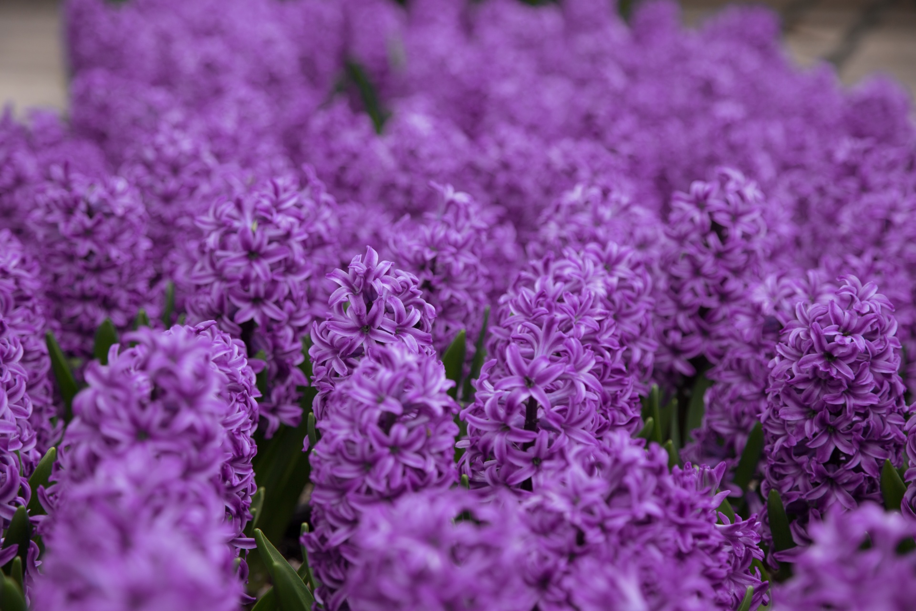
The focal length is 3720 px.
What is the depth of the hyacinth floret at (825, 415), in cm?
194.3
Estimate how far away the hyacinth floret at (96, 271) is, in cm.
206.6
